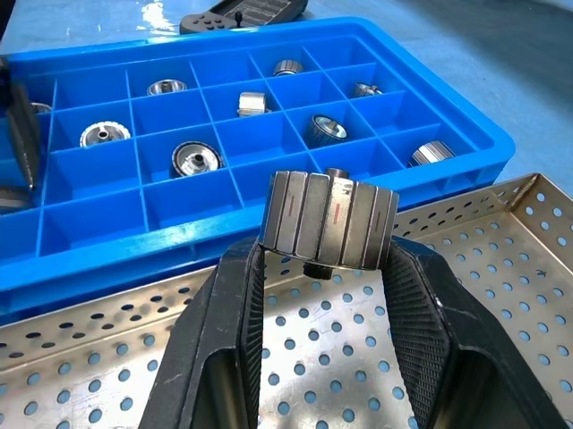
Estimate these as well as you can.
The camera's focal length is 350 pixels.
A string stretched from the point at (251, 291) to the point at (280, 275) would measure 0.140 meters.
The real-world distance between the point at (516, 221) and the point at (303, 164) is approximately 0.163 meters.
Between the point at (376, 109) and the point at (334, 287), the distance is 0.154 meters.
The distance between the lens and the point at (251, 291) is 0.072 meters.
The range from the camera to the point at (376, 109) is 0.285 meters.
